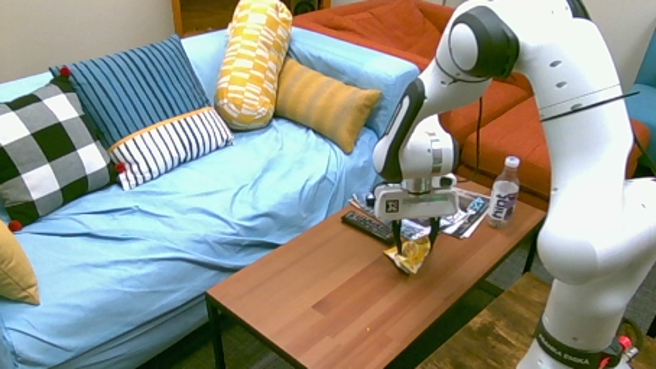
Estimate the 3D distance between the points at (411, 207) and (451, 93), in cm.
38.2
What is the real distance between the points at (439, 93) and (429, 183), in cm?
31.3
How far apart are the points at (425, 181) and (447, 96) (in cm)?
30.5
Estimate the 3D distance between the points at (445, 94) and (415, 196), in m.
0.344
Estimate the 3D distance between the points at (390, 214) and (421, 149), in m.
0.220
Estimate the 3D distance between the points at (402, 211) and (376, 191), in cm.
7.8
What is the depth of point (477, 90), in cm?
100.9
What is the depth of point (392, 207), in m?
1.343
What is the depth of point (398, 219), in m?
1.366
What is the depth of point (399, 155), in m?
1.150
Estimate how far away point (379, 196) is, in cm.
133.3
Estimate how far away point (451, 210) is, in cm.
136.2
